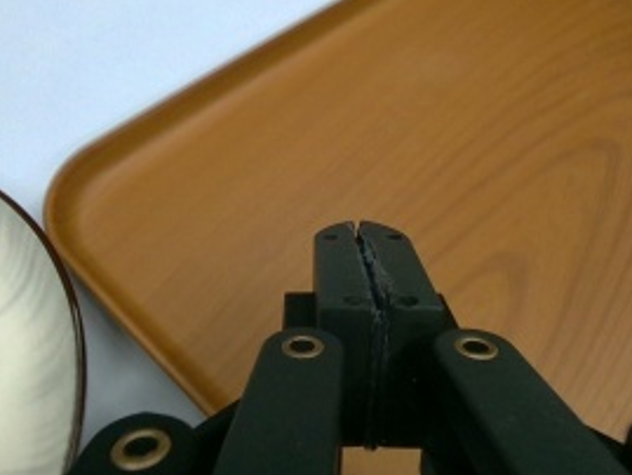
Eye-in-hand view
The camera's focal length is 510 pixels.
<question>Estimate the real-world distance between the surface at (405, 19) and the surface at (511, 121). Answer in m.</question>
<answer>0.085 m.</answer>
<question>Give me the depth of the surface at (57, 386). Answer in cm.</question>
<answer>13.3 cm.</answer>
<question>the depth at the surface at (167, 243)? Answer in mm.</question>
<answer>186 mm.</answer>
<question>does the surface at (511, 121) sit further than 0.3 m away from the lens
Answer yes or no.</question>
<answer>No.</answer>
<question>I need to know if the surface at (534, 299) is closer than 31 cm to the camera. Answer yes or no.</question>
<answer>Yes.</answer>
